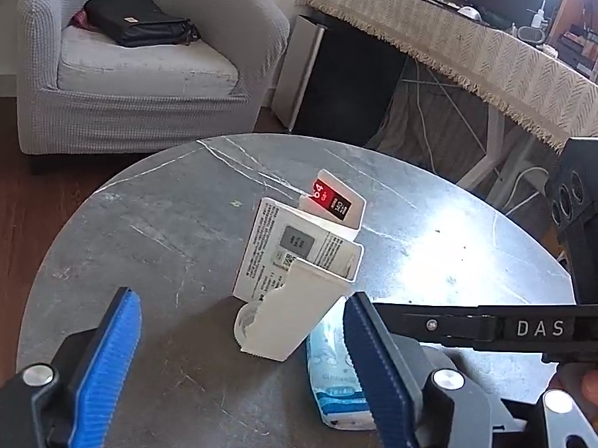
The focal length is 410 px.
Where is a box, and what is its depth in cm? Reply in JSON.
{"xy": [297, 278], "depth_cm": 15.4}
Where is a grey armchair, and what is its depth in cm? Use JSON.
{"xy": [137, 53], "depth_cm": 100.1}
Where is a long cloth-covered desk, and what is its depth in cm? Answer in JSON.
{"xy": [542, 86], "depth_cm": 72.0}
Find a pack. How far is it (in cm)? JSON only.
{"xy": [333, 384], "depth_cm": 17.3}
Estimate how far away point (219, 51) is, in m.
1.159
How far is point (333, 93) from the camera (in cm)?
160.5
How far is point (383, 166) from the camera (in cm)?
41.7
